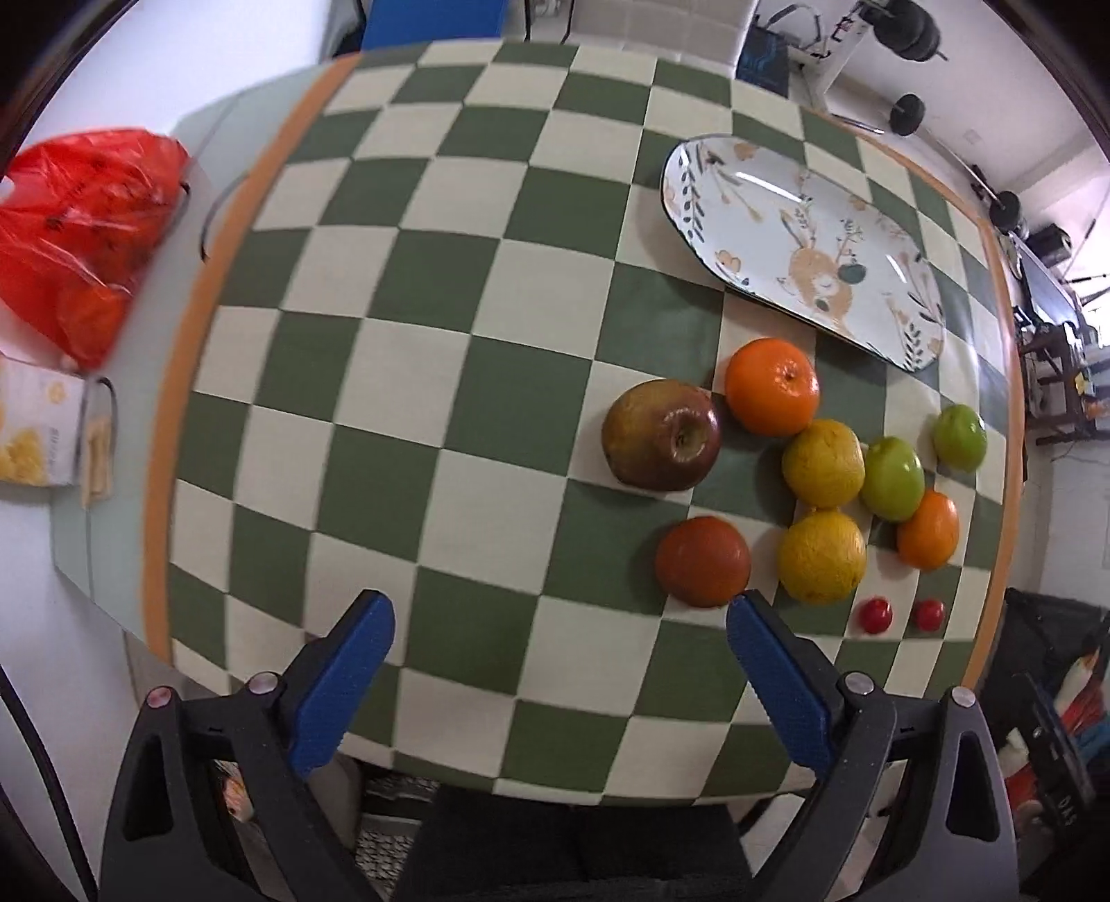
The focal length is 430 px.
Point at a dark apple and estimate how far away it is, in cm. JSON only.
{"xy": [660, 434], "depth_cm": 20.4}
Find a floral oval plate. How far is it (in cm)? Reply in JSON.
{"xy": [803, 245], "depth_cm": 26.0}
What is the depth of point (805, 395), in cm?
21.6
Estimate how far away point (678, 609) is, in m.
0.26
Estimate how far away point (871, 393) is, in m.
0.27
